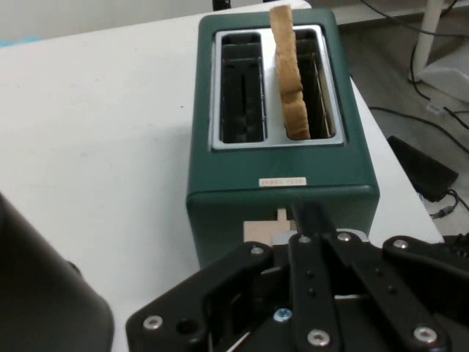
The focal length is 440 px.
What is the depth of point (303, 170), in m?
0.298
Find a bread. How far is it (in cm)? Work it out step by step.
Pixel: (289, 81)
Endpoints: (277, 75), (299, 71)
Size in the image = √((299 - 277)² + (75 - 71)²) = 22 px
Real size ≈ 1.5 cm
Distance from the camera = focal length · real size / size in the image = 440 · 1.5 / 22 = 30.0 cm
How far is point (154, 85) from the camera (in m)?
0.621
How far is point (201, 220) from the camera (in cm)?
30.2
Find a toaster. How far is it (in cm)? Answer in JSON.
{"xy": [278, 177], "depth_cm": 29.7}
